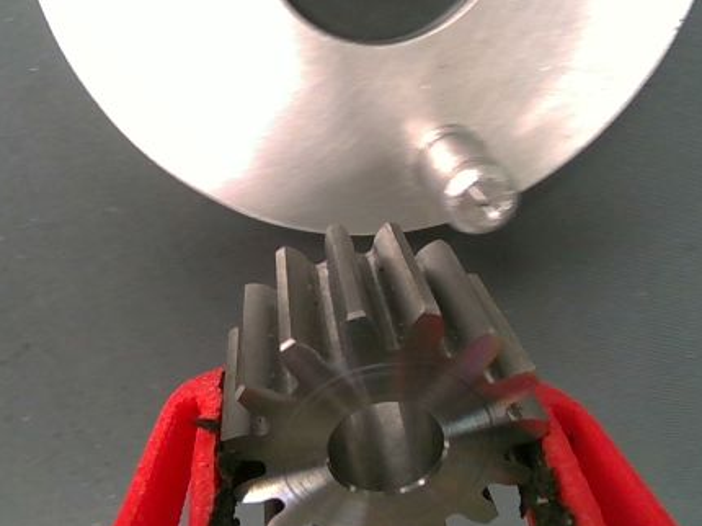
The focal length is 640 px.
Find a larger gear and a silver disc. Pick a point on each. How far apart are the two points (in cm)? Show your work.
Larger gear: at (382, 379), depth ≈ 7.7 cm
Silver disc: at (294, 124), depth ≈ 14.2 cm
Gap across the image ≈ 4.4 cm
Depth gap = 14.2 - 7.7 = 6.5 cm
Distance = √(gap across the image² + depth gap²) = √(4.4² + 6.5²) = 7.8 cm
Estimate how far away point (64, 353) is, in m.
0.169
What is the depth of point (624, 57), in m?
0.141
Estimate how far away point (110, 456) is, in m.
0.184
